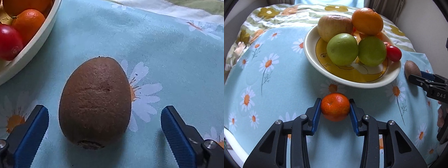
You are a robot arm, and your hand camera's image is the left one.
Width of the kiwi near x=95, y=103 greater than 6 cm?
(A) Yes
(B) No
B
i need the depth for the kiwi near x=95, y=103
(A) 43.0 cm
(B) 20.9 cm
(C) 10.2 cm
C
